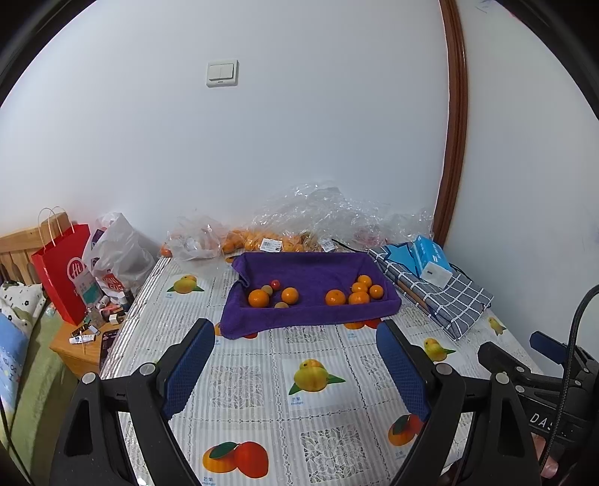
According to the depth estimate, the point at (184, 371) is 75 millimeters from the camera.
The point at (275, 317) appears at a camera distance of 402 millimeters.
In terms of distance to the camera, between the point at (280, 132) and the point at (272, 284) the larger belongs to the point at (280, 132).
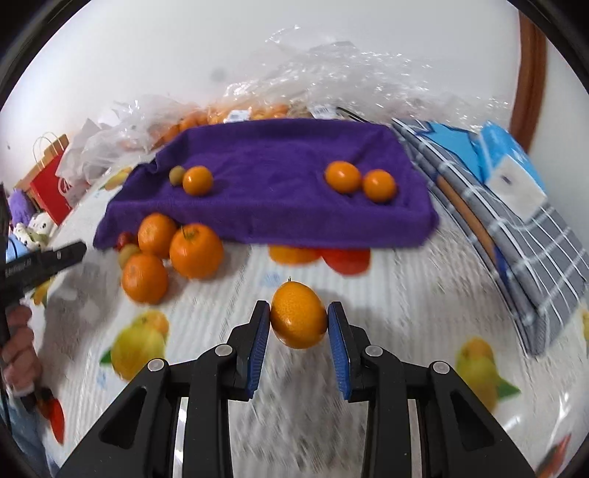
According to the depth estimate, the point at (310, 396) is 113 millimeters from the camera.
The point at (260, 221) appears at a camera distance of 173 millimeters.
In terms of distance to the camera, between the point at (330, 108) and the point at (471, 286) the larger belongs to the point at (330, 108).
